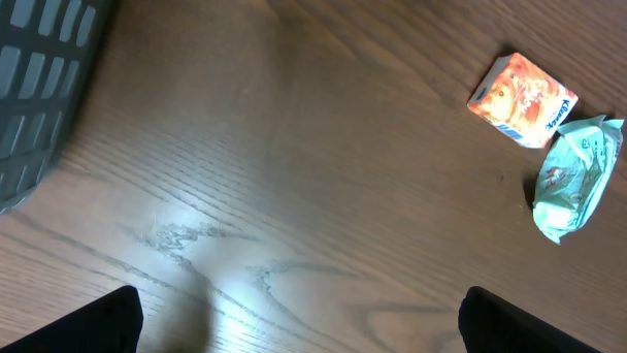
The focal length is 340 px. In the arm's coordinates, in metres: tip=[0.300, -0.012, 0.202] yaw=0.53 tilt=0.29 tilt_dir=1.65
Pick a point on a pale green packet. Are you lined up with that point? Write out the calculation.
Pale green packet: at (580, 161)
Where the gripper would land: (267, 179)
Offset right in the image ~ 0.286 m
Offset up in the image ~ 0.019 m
Image right, in the arm's axes = (cos(yaw), sin(yaw)) = (cos(0.53), sin(0.53)) = (0.863, 0.506)
Image up, in the arm's axes = (-sin(yaw), cos(yaw)) = (-0.506, 0.863)
Move = offset right * image right + offset up * image up = 0.286 * (0.863, 0.506) + 0.019 * (-0.506, 0.863) = (0.237, 0.161) m
New position = tip + move = (0.300, -0.012) + (0.237, 0.161) = (0.537, 0.149) m
Distance to move = sqrt(0.237**2 + 0.161**2) = 0.287 m
Lined up (within 0.02 m)? 0.287 >= 0.02, so no
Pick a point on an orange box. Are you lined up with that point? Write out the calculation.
Orange box: at (522, 101)
Where the gripper would land: (267, 179)
Offset right in the image ~ 0.213 m
Offset up in the image ~ 0.070 m
Image right, in the arm's axes = (cos(yaw), sin(yaw)) = (cos(0.53), sin(0.53)) = (0.863, 0.506)
Image up, in the arm's axes = (-sin(yaw), cos(yaw)) = (-0.506, 0.863)
Move = offset right * image right + offset up * image up = 0.213 * (0.863, 0.506) + 0.070 * (-0.506, 0.863) = (0.148, 0.168) m
New position = tip + move = (0.300, -0.012) + (0.148, 0.168) = (0.448, 0.156) m
Distance to move = sqrt(0.148**2 + 0.168**2) = 0.224 m
Lined up (within 0.02 m)? 0.224 >= 0.02, so no
